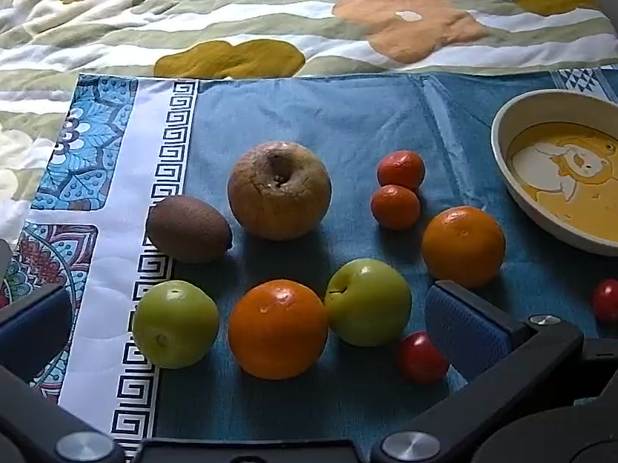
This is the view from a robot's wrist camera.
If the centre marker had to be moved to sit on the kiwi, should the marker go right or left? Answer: left
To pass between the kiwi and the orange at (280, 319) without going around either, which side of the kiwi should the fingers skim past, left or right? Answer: right
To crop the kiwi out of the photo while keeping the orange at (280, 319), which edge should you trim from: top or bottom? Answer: top
